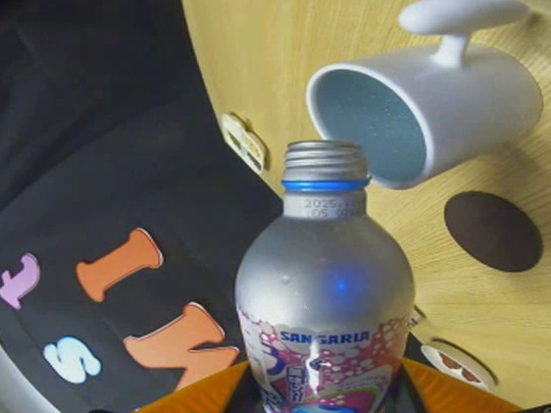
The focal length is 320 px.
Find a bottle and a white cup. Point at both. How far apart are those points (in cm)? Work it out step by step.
Bottle: pixel (326, 287), depth ≈ 9.3 cm
White cup: pixel (426, 101), depth ≈ 8.5 cm
Offset in the image plane ≈ 7.2 cm
Depth offset = 9.3 - 8.5 = 0.8 cm
Distance = √(offset in the image plane² + depth offset²) = √(7.2² + 0.8²) = 7.2 cm
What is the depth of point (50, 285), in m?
0.635
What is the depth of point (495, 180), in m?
0.167
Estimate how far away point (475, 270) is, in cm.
25.2
